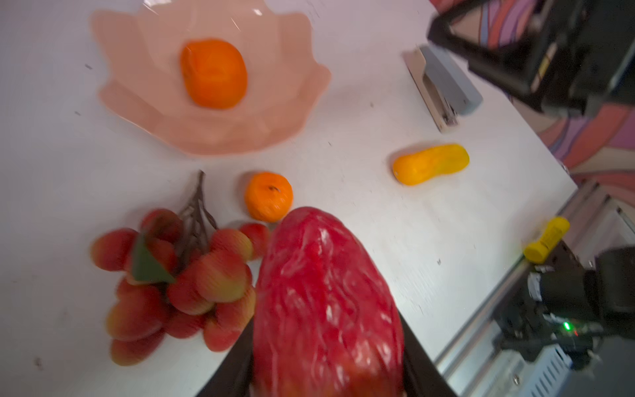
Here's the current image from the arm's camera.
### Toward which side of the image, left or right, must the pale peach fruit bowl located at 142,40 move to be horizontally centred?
Right

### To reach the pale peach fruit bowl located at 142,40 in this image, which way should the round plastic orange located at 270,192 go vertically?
Up

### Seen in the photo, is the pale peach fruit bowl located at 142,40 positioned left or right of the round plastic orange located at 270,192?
Left

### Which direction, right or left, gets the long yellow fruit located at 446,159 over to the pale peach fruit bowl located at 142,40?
Left

